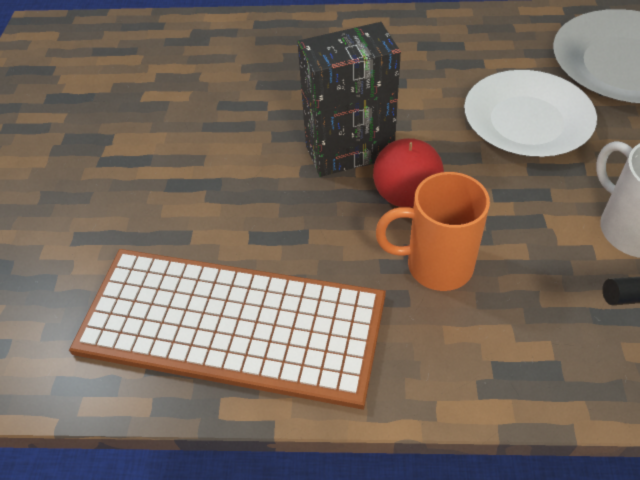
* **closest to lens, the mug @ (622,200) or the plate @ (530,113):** mug
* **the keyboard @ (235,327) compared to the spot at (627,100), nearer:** keyboard @ (235,327)
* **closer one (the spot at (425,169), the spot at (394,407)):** spot at (394,407)
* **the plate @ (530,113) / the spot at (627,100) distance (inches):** 4.7
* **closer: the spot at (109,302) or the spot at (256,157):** spot at (109,302)
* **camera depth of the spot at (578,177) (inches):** 31.4
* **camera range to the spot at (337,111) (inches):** 29.2
